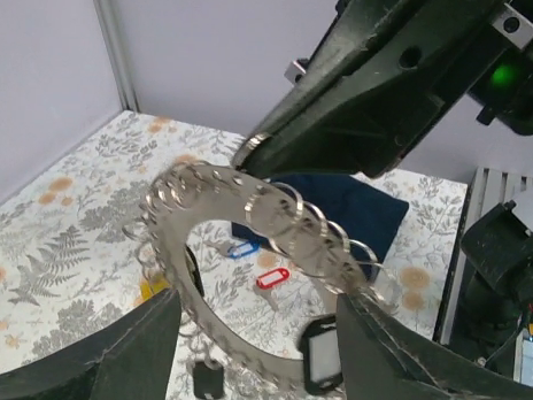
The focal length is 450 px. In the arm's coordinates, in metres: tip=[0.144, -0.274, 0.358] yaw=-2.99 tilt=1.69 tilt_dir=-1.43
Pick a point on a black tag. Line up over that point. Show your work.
Black tag: at (318, 341)
Going straight down, the gripper lands: below the picture
Offset right in the picture ≈ 0.023 m
Offset up in the picture ≈ 0.005 m
Picture right, in the arm's axes = (cos(yaw), sin(yaw)) = (cos(-2.99), sin(-2.99)) = (-0.989, -0.151)
Picture up, in the arm's axes = (-sin(yaw), cos(yaw)) = (0.151, -0.989)
Move = offset right × picture right + offset up × picture up = 0.023 × (-0.989, -0.151) + 0.005 × (0.151, -0.989) = (-0.022, -0.008) m
Target = tip + move = (0.144, -0.274) + (-0.022, -0.008) = (0.122, -0.282) m
Distance to move = √((-0.022)² + (-0.008)²) = 0.023 m
Lined up before moving (within 0.02 m)? 0.023 ≥ 0.02, so no
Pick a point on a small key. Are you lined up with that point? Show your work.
Small key: at (265, 293)
Going straight down, the gripper lands: below the picture
Offset right in the picture ≈ -0.004 m
Offset up in the picture ≈ 0.291 m
Picture right, in the arm's axes = (cos(yaw), sin(yaw)) = (cos(-2.99), sin(-2.99)) = (-0.989, -0.151)
Picture up, in the arm's axes = (-sin(yaw), cos(yaw)) = (0.151, -0.989)
Move = offset right × picture right + offset up × picture up = -0.004 × (-0.989, -0.151) + 0.291 × (0.151, -0.989) = (0.048, -0.287) m
Target = tip + move = (0.144, -0.274) + (0.048, -0.287) = (0.192, -0.561) m
Distance to move = √(0.048² + (-0.287)²) = 0.291 m
Lined up (within 0.02 m)? 0.291 ≥ 0.02, so no
